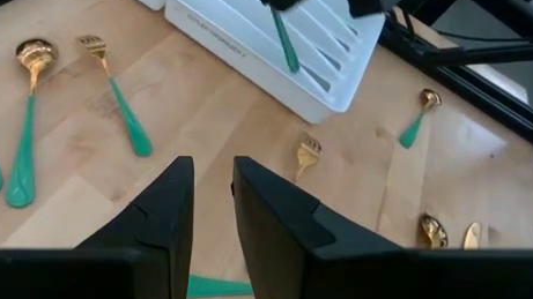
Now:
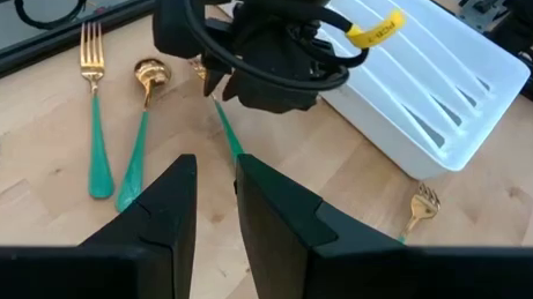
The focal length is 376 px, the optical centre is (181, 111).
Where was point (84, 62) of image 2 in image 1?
out of view
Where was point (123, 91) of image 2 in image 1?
[4, 77]
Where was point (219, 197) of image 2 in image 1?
[118, 173]
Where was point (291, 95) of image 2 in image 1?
moved
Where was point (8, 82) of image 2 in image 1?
out of view
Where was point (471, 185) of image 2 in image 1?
[347, 130]
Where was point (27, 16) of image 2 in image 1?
out of view
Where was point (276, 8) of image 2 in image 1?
moved
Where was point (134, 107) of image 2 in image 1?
[18, 93]
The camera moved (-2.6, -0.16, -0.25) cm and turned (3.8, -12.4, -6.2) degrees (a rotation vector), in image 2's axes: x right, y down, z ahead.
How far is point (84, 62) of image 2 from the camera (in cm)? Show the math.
Same point in image 1: out of view, so can't triangulate
Depth ≈ 41.8 cm
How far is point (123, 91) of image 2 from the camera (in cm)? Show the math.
Same point in image 1: (4, 77)
Lens distortion: small
With the camera's turn undone = (4, 77) rotated by (-3.8, 12.4, 6.2) degrees = (99, 90)
Shift in x = 99 - 123 = -24 px
Pixels from centre = 99 - 181 = -82 px
Depth = (focal length × move right - pixels from centre × move ahead) / shift = (376 × (-2.6) - (-82) × (-0.25)) / (-24) = (-977.6 - 20.5) / (-24) = -998.1 / (-24) = 41.6 cm
